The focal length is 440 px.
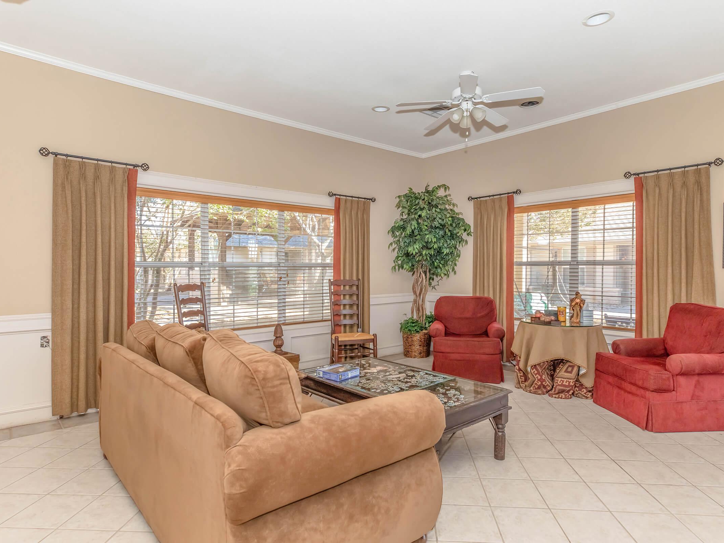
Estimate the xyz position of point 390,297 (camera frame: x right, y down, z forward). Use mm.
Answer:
(415, 378, 6267)

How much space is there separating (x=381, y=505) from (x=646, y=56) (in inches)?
156

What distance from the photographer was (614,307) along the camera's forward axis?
185 inches

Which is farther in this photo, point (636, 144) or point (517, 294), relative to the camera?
point (517, 294)

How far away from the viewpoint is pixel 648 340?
392cm

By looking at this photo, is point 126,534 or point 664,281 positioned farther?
point 664,281

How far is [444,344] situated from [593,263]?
76.7 inches

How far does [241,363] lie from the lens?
62.9 inches

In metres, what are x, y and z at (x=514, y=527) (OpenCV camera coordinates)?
(0.75, 1.27, 2.14)

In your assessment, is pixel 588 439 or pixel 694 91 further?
pixel 694 91

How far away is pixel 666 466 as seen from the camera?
2744mm

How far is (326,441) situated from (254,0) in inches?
110

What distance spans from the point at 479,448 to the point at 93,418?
3187 mm

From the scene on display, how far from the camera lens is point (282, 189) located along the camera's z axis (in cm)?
514

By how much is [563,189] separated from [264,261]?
3.57m

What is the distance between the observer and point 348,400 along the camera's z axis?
9.62 feet

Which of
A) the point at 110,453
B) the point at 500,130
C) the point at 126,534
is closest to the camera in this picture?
the point at 126,534

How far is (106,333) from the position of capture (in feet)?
12.9

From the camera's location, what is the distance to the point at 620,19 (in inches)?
119

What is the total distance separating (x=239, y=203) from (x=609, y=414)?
13.7ft

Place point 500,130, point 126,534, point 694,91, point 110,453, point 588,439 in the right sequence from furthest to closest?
point 500,130 → point 694,91 → point 588,439 → point 110,453 → point 126,534

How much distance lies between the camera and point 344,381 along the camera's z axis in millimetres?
3125

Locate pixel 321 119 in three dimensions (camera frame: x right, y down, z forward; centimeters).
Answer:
(-46, -177, 510)
